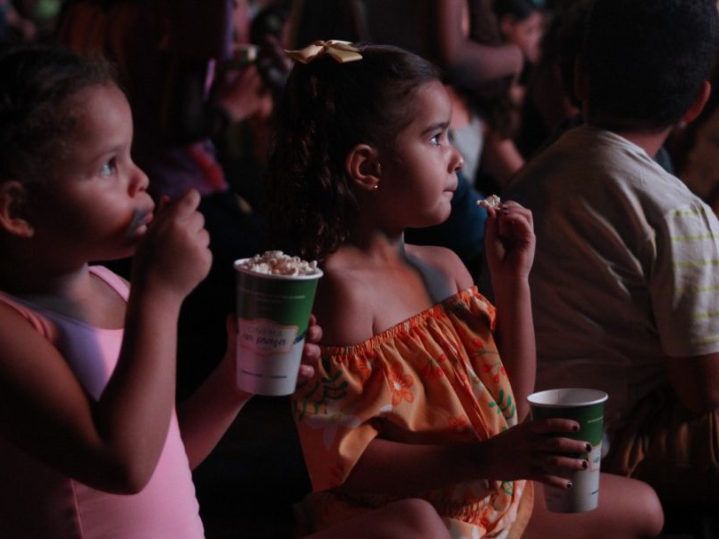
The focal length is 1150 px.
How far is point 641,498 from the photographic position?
2230mm

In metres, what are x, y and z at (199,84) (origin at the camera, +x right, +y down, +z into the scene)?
(-0.52, -0.60, 3.73)

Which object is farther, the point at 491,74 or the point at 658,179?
the point at 491,74

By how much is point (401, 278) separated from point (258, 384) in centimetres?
48

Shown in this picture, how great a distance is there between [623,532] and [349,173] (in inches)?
34.9

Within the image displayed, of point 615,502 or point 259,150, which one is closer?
point 615,502

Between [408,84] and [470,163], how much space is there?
278 centimetres

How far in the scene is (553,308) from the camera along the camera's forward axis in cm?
235

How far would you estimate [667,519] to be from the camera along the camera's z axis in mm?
2553

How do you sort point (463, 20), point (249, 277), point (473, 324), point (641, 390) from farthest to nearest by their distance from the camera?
point (463, 20), point (641, 390), point (473, 324), point (249, 277)

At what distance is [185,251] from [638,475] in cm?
130

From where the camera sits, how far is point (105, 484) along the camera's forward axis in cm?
148

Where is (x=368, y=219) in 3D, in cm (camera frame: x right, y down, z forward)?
(2, -9, 199)

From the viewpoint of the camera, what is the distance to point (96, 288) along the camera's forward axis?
1.72 m

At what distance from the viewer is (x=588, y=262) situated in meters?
2.30

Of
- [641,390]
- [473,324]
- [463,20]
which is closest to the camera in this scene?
[473,324]

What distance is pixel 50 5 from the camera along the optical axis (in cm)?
894

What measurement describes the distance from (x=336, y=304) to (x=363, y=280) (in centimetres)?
8

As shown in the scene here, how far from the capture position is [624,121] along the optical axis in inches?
96.7

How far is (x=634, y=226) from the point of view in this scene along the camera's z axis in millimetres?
2250

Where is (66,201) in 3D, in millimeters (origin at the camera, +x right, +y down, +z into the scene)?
(-393, -92, 1548)

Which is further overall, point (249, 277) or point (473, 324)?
point (473, 324)

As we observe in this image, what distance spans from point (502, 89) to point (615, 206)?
242cm
